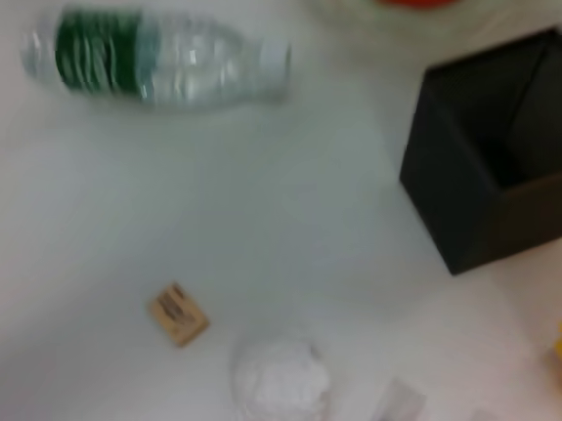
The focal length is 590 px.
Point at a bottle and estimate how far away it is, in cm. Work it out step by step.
Pixel: (152, 55)
Opposite edges: (22, 46), (289, 72)
Span in the image = √((289 − 22)² + (72 − 46)²) = 268 px
Real span ≈ 19.8 cm
Distance = focal length × real span ÷ span in the image = 590 × 19.8 ÷ 268 = 43.6 cm
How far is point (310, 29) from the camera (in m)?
0.463
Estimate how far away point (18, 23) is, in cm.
49.8
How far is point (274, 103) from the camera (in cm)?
42.7
